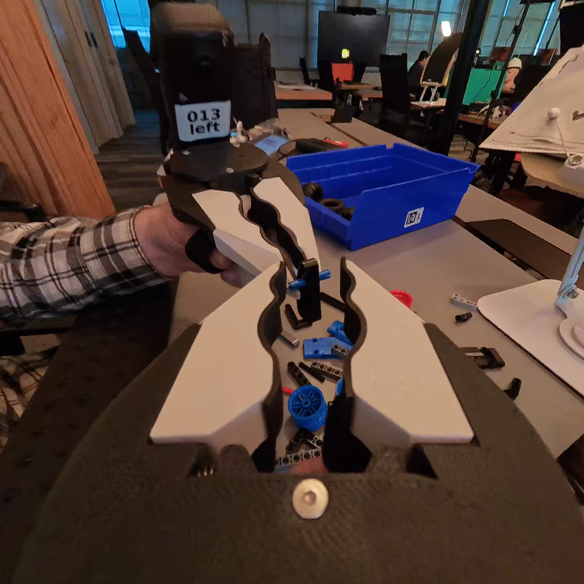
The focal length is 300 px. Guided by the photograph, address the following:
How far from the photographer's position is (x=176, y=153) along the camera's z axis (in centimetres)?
23.0

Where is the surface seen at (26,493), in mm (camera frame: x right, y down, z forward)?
(-168, 129, 206)

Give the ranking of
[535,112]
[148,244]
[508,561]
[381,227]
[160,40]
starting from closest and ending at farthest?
[508,561], [160,40], [148,244], [535,112], [381,227]

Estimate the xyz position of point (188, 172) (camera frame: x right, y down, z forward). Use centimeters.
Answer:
(-6.9, -8.3, 21.3)

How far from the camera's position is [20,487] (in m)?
0.209

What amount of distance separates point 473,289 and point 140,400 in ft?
1.420

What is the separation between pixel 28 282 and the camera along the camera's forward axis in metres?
0.330

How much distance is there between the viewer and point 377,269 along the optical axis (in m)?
0.439

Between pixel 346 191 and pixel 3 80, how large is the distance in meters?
0.581

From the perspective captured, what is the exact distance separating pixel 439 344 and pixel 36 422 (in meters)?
0.299

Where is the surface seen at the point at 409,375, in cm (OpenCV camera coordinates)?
(3.0, 2.1, 7.4)

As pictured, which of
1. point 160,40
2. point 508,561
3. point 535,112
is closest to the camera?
point 508,561

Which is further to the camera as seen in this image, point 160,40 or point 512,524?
point 160,40

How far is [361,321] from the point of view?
0.096 metres

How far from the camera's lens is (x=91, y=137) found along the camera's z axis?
3843mm

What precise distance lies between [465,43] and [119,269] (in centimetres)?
111.2

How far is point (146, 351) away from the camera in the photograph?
302 mm

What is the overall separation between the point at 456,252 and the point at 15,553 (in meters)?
0.559

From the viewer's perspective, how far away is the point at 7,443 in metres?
0.234

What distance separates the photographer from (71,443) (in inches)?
9.10

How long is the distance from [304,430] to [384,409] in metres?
0.197

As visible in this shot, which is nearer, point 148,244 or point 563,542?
point 563,542
